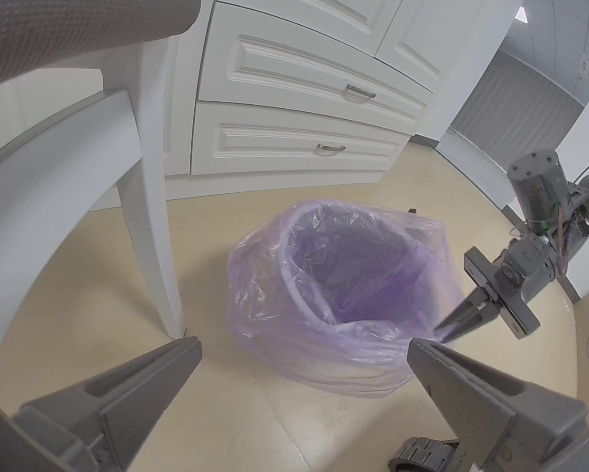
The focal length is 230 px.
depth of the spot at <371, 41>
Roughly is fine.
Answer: Roughly 0.42 m.
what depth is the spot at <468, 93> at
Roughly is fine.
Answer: Roughly 1.63 m.
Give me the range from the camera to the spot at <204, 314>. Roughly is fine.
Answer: Roughly 0.40 m.
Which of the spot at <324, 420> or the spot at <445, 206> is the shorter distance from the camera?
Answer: The spot at <324, 420>.
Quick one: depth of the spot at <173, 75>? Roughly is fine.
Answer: Roughly 0.32 m.
